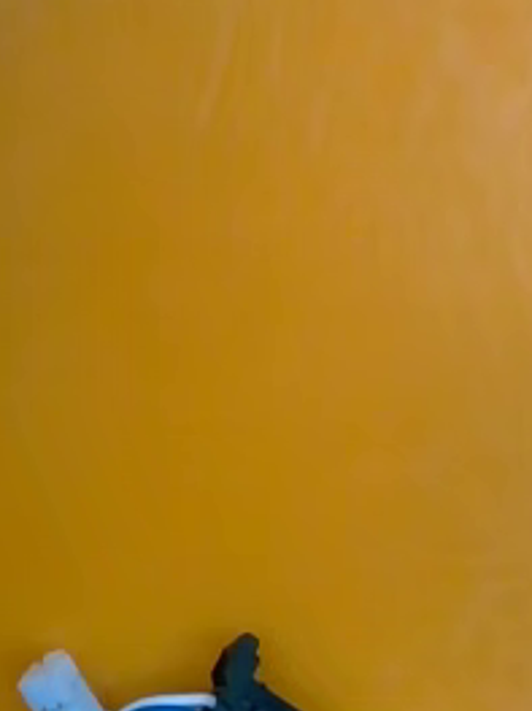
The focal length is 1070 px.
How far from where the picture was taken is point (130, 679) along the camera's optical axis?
102mm

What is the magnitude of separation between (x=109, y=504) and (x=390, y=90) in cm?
4.5

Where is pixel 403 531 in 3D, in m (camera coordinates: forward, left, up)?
(0.102, -0.013, -0.017)

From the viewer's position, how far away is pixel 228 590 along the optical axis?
0.334ft

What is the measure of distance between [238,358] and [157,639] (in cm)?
2.8

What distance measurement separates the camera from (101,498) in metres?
0.10

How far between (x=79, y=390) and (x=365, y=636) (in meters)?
0.04

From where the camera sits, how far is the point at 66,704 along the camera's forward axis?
100 mm

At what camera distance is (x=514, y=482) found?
10.2 cm

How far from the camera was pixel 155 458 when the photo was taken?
3.91 inches

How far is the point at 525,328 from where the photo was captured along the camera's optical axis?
100 millimetres

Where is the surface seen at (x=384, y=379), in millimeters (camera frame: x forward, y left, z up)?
(100, -10, -2)

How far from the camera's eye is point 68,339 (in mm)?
97

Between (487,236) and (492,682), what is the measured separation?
0.139ft

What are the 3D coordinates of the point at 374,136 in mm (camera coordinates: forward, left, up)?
(96, -9, 19)

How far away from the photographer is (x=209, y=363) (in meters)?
0.10

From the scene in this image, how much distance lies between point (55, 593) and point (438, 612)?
3.7cm

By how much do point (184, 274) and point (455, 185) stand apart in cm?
2.5
